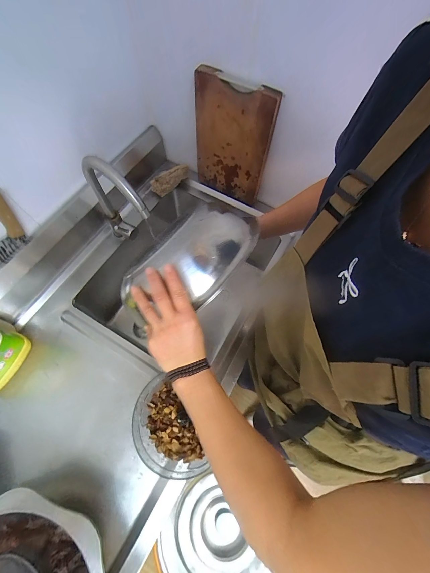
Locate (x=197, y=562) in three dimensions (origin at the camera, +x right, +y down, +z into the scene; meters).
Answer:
(-0.055, 0.843, 0.734)

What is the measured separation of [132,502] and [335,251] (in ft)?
1.971

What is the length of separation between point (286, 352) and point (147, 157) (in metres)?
0.749

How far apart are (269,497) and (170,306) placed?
0.228 meters

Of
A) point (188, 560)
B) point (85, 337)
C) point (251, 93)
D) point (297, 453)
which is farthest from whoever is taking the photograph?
point (188, 560)

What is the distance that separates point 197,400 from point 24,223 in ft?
1.890

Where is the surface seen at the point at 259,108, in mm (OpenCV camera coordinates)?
(95, -386, 520)

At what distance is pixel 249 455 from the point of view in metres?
0.258

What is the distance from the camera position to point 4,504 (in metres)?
0.398

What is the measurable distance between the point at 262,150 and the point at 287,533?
0.689 meters

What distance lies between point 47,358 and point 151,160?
66.9cm

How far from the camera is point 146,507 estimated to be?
47.6 cm

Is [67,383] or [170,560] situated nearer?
[67,383]

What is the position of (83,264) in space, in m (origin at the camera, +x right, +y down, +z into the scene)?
(-0.392, -0.066, 0.715)

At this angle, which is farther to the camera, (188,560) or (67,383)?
(188,560)

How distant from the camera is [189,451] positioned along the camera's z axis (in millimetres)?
444

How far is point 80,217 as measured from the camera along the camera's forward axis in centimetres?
69.4

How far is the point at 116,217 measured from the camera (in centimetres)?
67.5

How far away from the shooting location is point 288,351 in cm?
32.7

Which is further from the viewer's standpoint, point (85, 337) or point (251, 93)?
point (85, 337)

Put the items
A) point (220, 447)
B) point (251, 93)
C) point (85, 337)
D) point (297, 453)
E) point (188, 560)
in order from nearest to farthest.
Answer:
point (220, 447), point (297, 453), point (251, 93), point (85, 337), point (188, 560)

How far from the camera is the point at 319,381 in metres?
0.283

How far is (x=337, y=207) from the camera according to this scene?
0.763 feet
